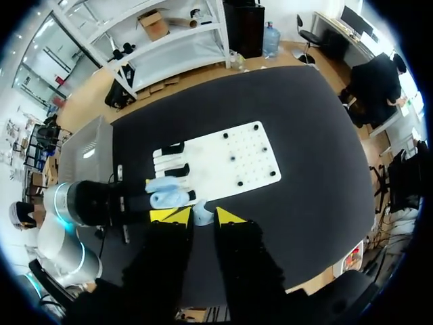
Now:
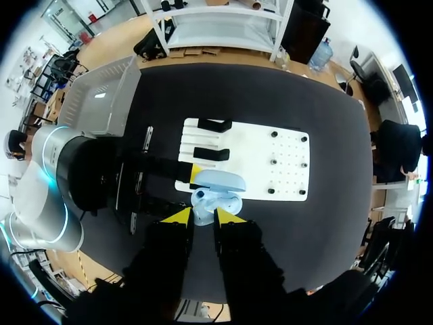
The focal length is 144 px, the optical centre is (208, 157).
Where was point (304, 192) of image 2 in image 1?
[275, 172]
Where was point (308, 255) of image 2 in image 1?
[311, 230]
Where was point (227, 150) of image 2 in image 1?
[187, 165]
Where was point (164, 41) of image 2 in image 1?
[128, 87]
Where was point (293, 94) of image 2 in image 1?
[235, 93]
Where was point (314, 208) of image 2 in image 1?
[294, 183]
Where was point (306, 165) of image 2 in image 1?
[267, 148]
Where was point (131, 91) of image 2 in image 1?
[109, 144]
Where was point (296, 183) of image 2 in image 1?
[263, 168]
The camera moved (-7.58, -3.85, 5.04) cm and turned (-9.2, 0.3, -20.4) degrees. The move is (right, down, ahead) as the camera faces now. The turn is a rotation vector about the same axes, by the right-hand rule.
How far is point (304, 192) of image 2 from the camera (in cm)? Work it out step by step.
In image 1: (275, 172)
Lens distortion: too large to triangulate
Estimated depth ≈ 25.8 cm
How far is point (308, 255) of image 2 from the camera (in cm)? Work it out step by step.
In image 1: (311, 230)
Lens distortion: too large to triangulate
Estimated depth ≈ 24.0 cm
